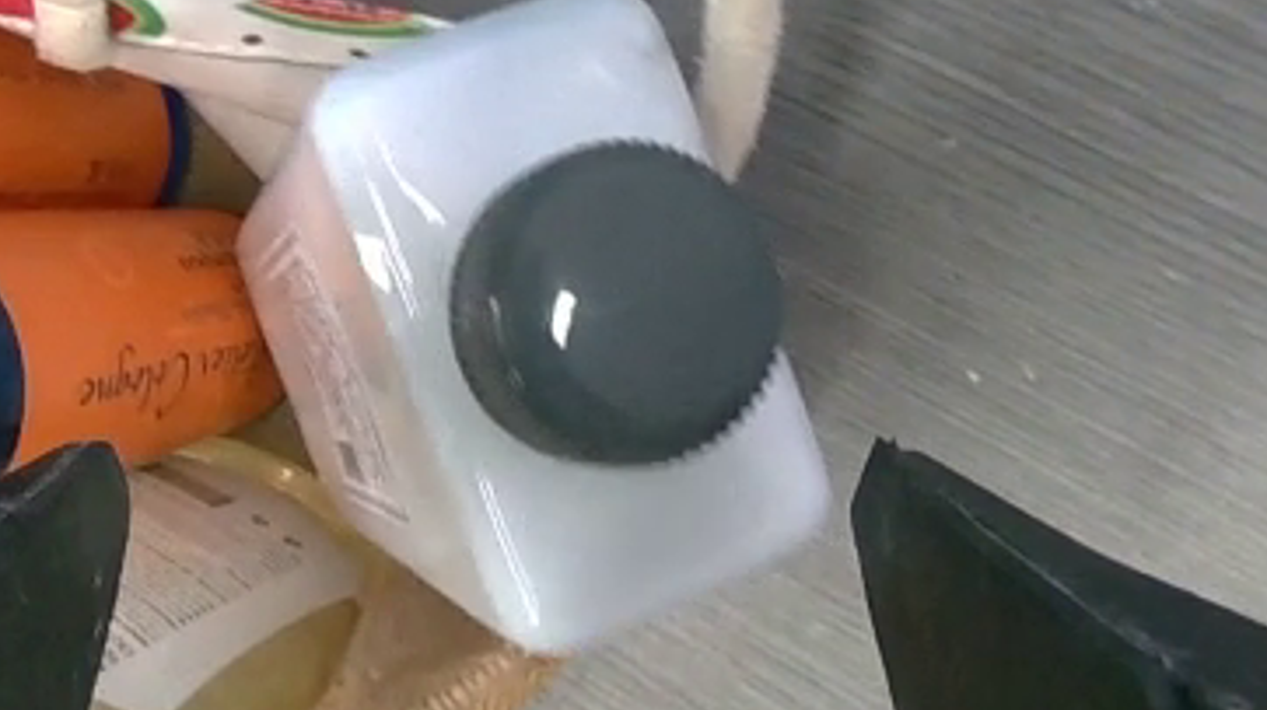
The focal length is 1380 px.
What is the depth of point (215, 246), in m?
0.298
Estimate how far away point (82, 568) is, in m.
0.137
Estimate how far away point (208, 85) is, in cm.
23.2
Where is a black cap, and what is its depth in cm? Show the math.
Location: (614, 309)
Edges: (453, 304), (778, 304)
Size in the image = 778 − 453 = 325 px
Actual size ≈ 3.5 cm
Depth = focal length × actual size / size in the image = 1380 × 3.5 / 325 = 14.9 cm
